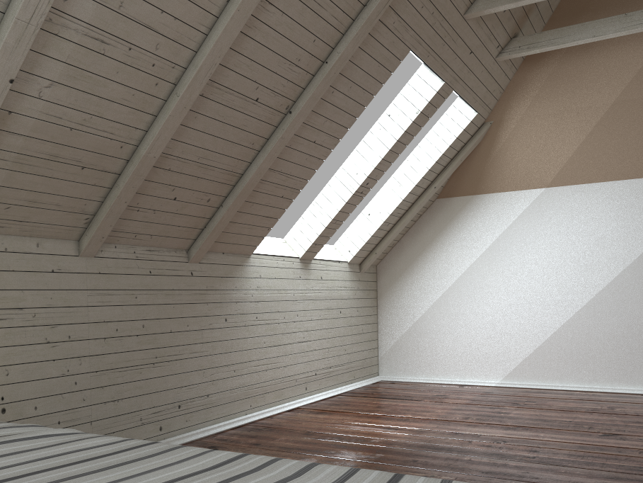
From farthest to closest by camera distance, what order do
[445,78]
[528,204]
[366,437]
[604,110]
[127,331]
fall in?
1. [528,204]
2. [604,110]
3. [445,78]
4. [366,437]
5. [127,331]

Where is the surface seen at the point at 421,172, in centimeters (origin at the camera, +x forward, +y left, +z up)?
(400, -63, 42)

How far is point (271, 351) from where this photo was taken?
333cm

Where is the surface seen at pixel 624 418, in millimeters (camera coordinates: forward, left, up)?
(2982, -1481, -862)

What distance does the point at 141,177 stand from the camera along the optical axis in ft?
7.22

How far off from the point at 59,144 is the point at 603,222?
323 centimetres

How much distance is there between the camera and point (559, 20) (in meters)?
3.58

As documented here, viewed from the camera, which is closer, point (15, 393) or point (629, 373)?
point (15, 393)

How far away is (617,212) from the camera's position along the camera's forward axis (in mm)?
3887

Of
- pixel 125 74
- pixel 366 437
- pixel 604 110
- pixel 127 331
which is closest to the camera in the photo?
pixel 125 74

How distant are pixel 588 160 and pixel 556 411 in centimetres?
159

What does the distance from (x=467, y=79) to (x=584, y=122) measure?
86 centimetres

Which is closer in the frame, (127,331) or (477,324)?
(127,331)

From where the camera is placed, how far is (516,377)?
13.4 feet

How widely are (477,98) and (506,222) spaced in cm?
92

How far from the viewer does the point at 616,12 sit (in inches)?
136

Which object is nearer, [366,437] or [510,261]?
[366,437]

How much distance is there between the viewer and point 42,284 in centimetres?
211

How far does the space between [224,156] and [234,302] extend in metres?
0.84

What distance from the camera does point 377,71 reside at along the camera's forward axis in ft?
9.22

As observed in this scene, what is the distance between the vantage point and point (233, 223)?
289 cm

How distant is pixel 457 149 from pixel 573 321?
51.6 inches

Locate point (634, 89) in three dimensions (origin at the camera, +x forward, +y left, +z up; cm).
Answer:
(361, -173, 83)
